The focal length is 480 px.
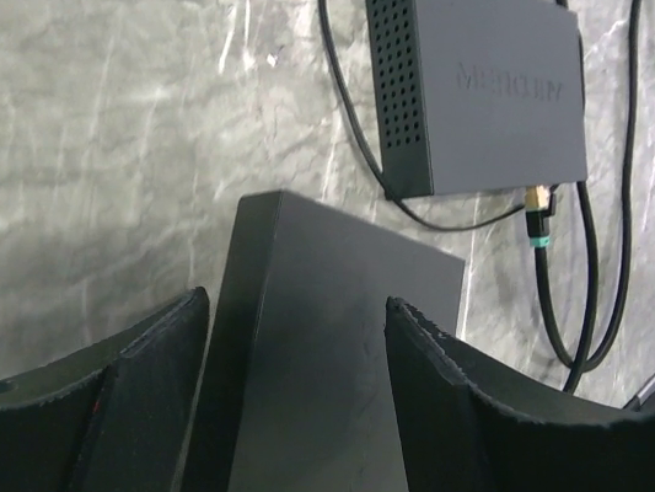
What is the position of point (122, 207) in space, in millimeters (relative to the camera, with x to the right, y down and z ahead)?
(-59, -11, 136)

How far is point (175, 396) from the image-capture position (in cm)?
12.0

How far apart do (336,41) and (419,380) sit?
0.142m

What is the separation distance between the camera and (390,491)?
0.562 feet

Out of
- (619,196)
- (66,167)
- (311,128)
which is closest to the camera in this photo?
(66,167)

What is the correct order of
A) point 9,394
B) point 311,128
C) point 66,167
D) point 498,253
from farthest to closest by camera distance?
point 498,253
point 311,128
point 66,167
point 9,394

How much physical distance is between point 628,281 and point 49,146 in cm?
40.8

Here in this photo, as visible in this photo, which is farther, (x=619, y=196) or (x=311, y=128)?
(x=619, y=196)

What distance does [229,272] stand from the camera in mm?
154

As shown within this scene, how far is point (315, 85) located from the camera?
0.185 m

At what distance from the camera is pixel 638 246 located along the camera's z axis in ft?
1.428

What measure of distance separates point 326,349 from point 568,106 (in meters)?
0.216

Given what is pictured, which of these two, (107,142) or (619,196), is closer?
(107,142)

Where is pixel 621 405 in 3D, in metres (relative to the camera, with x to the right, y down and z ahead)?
(0.244, 0.132, 0.403)

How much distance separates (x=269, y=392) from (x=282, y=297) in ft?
0.093

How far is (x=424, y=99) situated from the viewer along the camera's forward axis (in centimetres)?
18.9

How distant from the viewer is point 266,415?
0.459ft

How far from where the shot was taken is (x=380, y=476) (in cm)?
16.8

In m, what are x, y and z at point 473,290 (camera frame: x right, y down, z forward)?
(0.077, 0.024, 0.256)

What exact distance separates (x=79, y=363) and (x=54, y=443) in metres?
0.026

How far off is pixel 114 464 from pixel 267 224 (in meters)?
0.076

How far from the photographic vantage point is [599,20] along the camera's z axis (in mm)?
381
